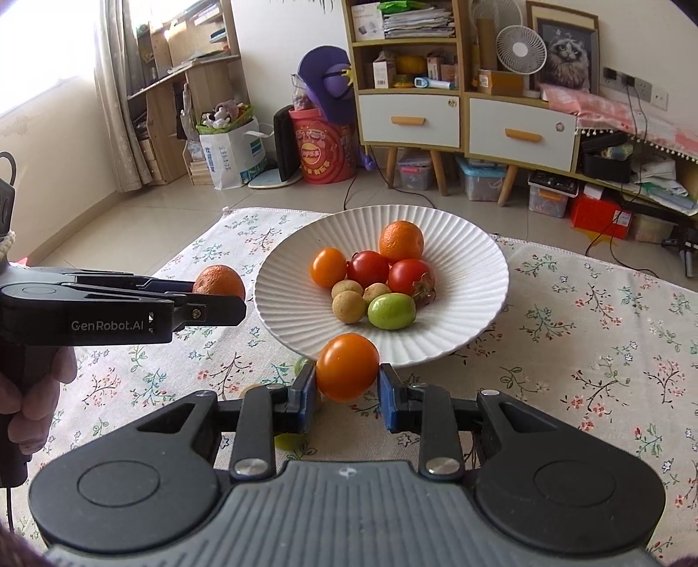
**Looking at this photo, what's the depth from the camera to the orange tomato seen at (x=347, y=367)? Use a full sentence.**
The depth of the orange tomato seen at (x=347, y=367) is 12.6 centimetres.

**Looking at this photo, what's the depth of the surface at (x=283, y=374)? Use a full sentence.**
The depth of the surface at (x=283, y=374) is 24.2 centimetres.

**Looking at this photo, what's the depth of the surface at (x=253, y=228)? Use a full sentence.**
The depth of the surface at (x=253, y=228) is 42.8 centimetres.

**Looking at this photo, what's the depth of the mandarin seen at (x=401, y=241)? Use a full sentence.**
The depth of the mandarin seen at (x=401, y=241) is 27.0 centimetres.

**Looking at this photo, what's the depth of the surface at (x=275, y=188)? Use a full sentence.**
The depth of the surface at (x=275, y=188) is 138.1 centimetres.

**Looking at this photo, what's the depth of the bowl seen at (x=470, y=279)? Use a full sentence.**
The depth of the bowl seen at (x=470, y=279) is 24.8 centimetres.

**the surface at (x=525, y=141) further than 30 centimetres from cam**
Yep

